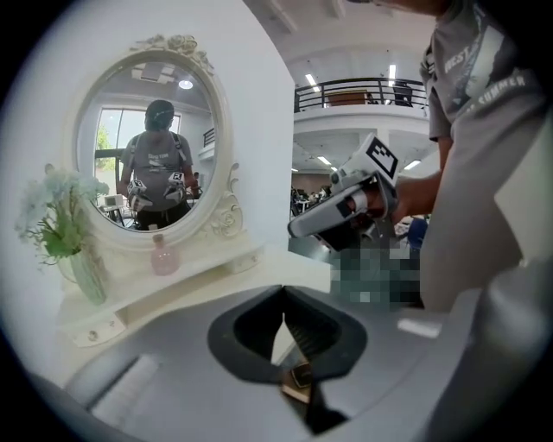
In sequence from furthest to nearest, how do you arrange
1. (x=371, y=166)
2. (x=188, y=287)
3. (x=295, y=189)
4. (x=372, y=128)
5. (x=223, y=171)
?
(x=295, y=189)
(x=372, y=128)
(x=223, y=171)
(x=188, y=287)
(x=371, y=166)

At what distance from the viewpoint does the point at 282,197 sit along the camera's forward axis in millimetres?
942

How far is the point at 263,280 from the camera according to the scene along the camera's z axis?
17.46 inches

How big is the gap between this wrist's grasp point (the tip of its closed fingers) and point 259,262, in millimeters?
470

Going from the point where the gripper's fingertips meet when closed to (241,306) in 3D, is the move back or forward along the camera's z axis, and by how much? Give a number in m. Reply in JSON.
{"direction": "back", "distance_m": 0.042}

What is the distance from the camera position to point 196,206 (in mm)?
405

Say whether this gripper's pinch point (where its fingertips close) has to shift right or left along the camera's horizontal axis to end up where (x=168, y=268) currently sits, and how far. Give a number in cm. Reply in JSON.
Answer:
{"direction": "left", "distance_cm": 32.1}

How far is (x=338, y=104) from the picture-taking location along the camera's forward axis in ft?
7.259

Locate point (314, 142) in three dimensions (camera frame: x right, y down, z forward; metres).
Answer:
(1.017, -2.361, 3.493)

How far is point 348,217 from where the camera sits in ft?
0.486

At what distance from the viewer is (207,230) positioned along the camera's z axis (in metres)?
0.455

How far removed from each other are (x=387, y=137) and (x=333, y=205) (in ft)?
9.388

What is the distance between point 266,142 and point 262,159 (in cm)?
11.1

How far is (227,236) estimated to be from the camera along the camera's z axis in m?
0.530

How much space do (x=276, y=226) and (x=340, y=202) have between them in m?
0.796

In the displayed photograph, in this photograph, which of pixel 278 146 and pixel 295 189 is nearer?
pixel 278 146

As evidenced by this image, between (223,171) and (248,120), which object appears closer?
(223,171)

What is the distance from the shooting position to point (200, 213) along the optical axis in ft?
1.343

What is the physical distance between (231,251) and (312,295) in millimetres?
428

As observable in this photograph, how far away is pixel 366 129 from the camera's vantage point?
6.423ft

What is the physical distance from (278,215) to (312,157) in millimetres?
4468

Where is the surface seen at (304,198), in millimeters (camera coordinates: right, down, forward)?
(1066, -940, 5567)

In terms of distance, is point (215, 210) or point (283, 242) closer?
point (215, 210)

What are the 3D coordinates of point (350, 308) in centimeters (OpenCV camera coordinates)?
(3.9, 4.9, 5.9)

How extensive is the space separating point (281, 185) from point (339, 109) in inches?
103.71

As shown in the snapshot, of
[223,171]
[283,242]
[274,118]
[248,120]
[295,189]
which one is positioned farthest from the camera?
[295,189]

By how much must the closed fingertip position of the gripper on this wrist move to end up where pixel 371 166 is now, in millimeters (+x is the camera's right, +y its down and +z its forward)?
(110, -124, 32)
